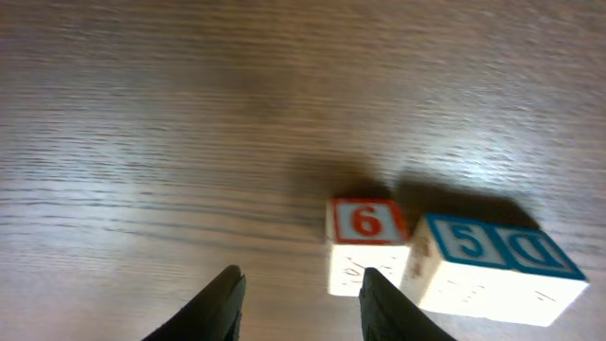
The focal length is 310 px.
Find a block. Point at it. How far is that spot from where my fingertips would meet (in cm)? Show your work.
Where the fingertips would meet: pixel (299, 282), depth ≈ 9.5 cm
Block: pixel (366, 231), depth ≈ 12.1 cm
Forward = object depth - fingertip depth = 12.1 - 9.5 = 2.6 cm
Right of the fingertips ≈ 2.6 cm
Down from the fingertips ≈ -1.0 cm
Straight-line distance = √(forward² + right² + down²) = √(2.6² + 2.6² + (-1.0)²) = 3.8 cm
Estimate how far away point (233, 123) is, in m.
0.123
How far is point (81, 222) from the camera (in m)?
0.155
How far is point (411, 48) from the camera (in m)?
0.106
